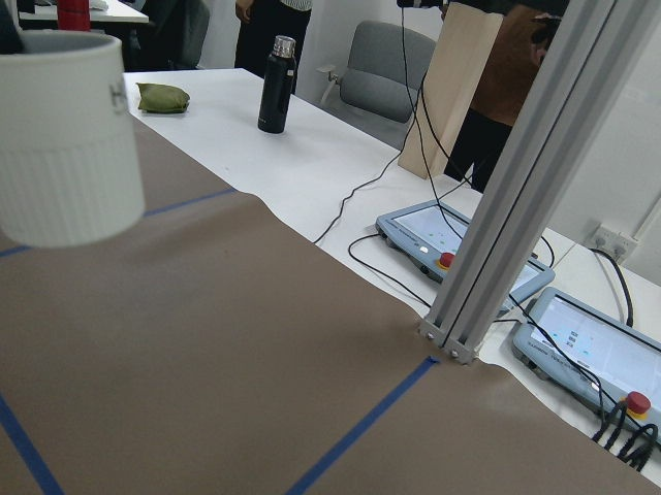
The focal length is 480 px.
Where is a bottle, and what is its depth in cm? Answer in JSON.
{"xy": [281, 62], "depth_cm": 113.0}
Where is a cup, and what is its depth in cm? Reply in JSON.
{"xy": [69, 172], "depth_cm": 27.4}
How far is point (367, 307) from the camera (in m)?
0.582
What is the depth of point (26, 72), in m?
0.237
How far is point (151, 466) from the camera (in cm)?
36.8
